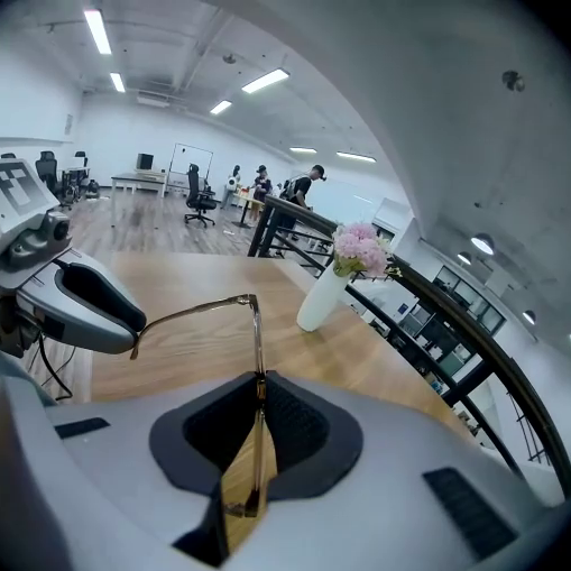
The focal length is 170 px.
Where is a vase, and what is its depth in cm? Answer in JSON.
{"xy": [322, 300], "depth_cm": 39.3}
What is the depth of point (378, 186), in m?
3.549
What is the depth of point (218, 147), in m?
4.223
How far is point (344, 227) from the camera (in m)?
0.312
